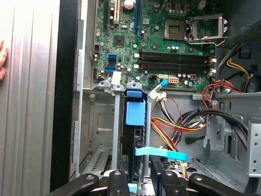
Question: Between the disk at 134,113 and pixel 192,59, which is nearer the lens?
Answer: I'd say the disk at 134,113.

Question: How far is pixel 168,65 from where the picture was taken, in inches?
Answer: 12.6 inches or so.

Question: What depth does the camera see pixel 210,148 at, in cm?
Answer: Approximately 28.4 centimetres.

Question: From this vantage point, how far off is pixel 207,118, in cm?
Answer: About 28.2 centimetres from the camera.

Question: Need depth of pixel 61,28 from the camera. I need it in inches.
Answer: It's roughly 6.4 inches from the lens.

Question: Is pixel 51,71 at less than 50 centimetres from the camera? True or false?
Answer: True.

